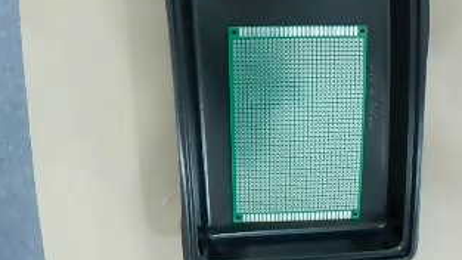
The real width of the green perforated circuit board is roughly 3 inches.
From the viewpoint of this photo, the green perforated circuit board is 12 inches away.
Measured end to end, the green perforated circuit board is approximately 5 inches.
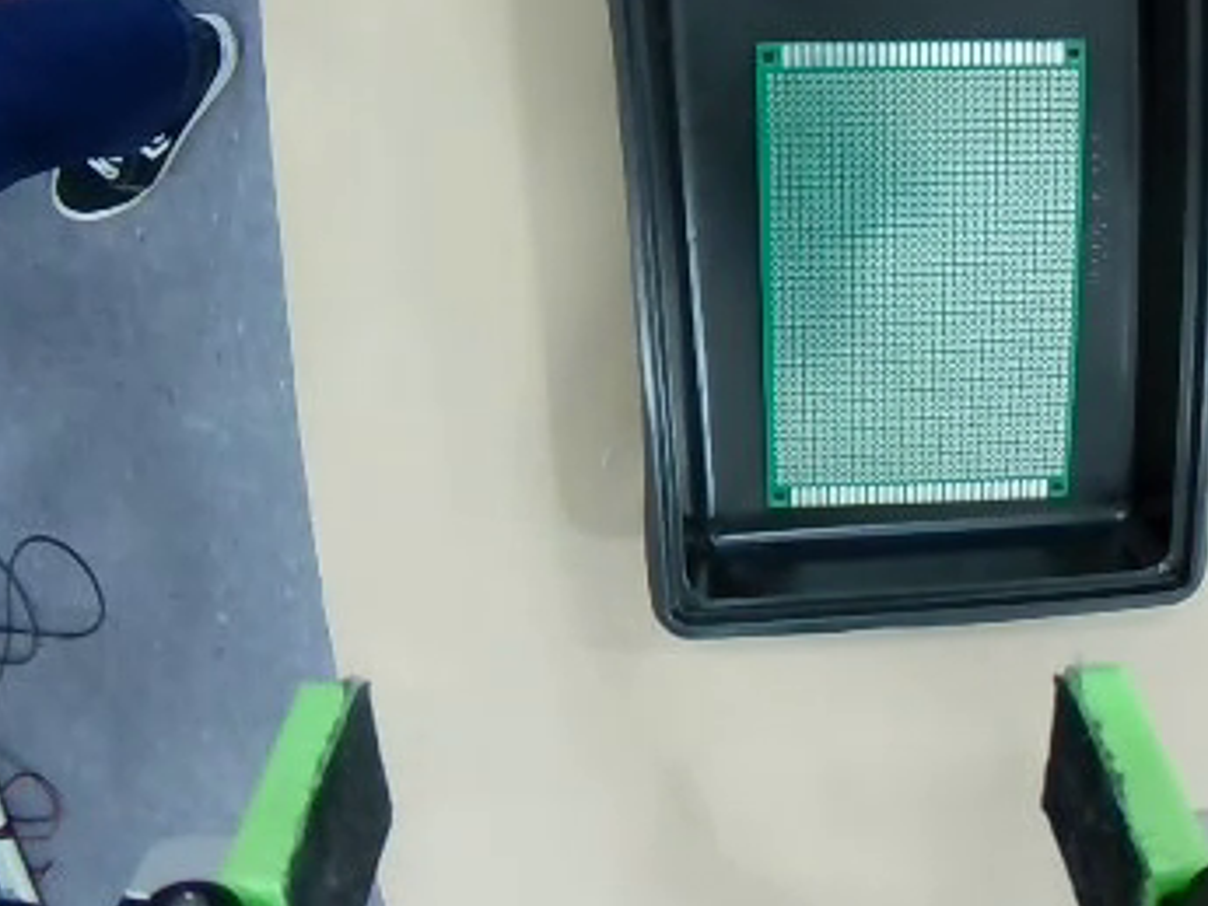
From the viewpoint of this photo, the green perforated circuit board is 12 inches away.
